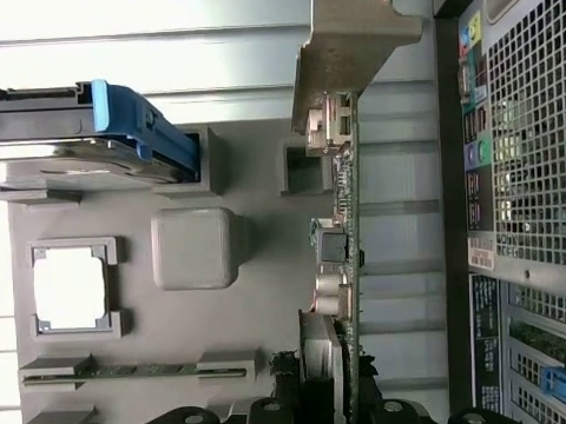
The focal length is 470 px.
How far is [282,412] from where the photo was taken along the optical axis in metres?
0.103

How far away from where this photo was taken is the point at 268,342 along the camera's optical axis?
0.301 meters

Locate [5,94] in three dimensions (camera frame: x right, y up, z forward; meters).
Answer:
(-0.092, 0.039, 0.158)

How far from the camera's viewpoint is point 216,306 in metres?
0.303

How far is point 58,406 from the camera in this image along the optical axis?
301 mm

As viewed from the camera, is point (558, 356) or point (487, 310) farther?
point (487, 310)

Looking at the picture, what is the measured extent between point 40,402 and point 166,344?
0.303ft

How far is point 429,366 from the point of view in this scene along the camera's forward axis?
30.1 centimetres

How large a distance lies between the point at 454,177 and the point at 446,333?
10.3 cm

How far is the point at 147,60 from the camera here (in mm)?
314

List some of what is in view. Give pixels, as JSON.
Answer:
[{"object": "gpu", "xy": [350, 243]}]

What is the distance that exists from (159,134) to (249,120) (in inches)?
4.52

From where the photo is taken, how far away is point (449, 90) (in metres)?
0.288

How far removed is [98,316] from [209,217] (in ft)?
0.546

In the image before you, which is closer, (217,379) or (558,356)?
(558,356)

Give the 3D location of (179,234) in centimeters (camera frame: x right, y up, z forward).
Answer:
(-3.6, -0.8, 16.3)

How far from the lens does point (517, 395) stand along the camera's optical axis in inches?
10.44

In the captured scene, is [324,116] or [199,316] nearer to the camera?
[324,116]
